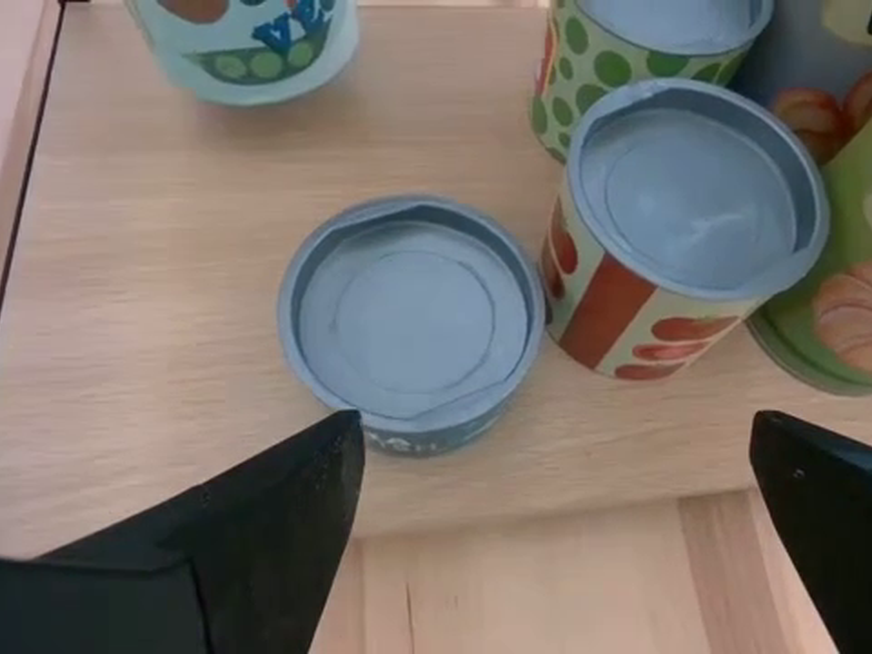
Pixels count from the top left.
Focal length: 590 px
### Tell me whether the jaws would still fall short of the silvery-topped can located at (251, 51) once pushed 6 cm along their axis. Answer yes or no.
Yes

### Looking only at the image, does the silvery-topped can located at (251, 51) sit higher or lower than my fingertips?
Higher

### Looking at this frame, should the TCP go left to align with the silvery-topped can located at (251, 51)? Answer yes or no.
Yes

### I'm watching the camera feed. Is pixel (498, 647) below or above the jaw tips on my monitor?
Below

